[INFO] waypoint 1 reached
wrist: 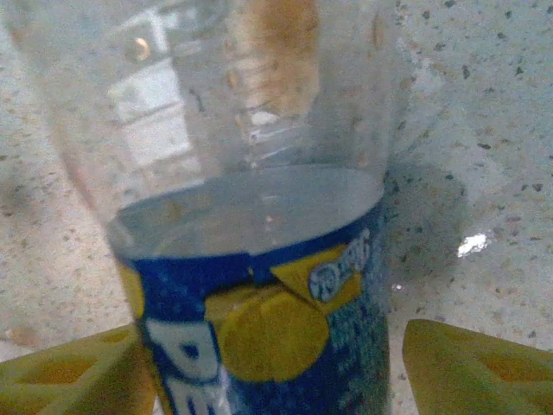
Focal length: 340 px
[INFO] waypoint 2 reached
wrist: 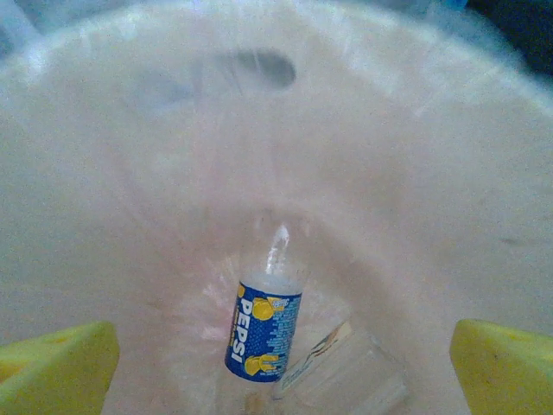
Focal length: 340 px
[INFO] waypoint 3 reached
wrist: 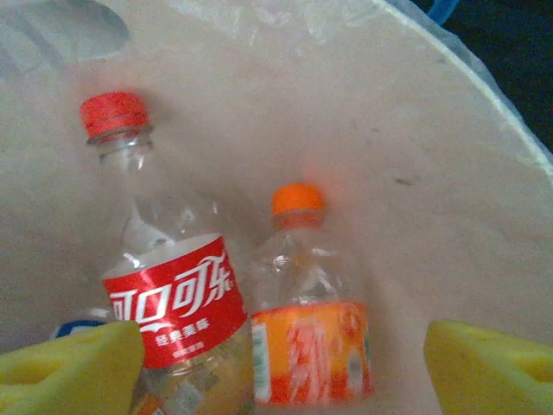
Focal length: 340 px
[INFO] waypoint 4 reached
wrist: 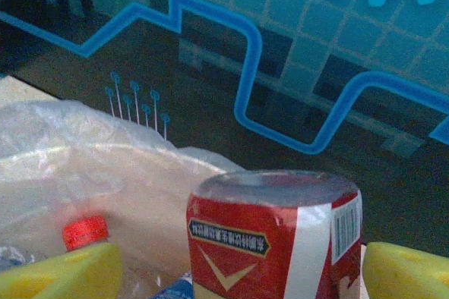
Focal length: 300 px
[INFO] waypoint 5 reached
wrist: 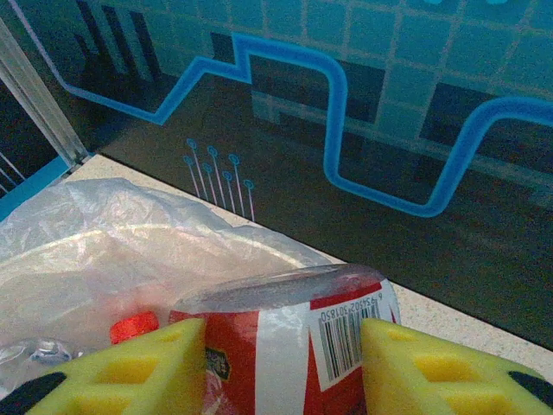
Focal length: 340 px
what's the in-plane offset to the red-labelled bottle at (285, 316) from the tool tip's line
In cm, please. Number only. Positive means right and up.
[+0.1, +1.2]
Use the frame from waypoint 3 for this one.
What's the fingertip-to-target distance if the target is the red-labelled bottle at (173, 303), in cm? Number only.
8.2
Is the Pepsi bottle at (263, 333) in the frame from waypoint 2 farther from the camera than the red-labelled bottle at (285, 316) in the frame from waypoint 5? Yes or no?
Yes
